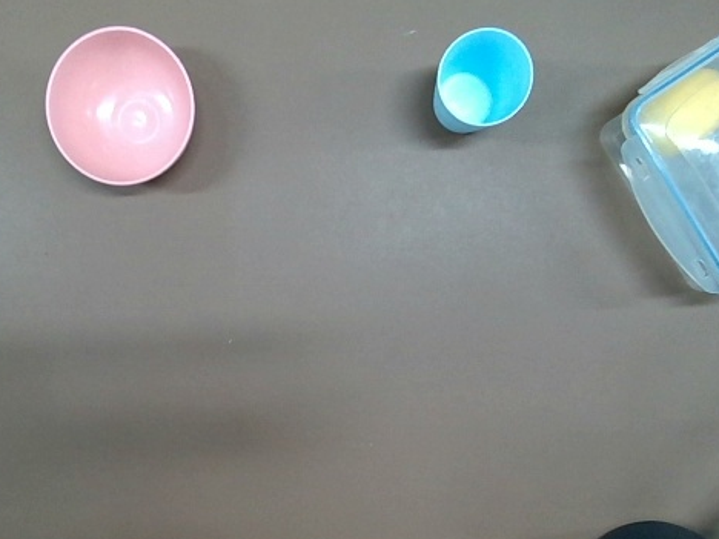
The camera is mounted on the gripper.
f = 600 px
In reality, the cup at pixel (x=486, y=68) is 8.6 cm wide.
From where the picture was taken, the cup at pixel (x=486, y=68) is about 53.0 cm away.
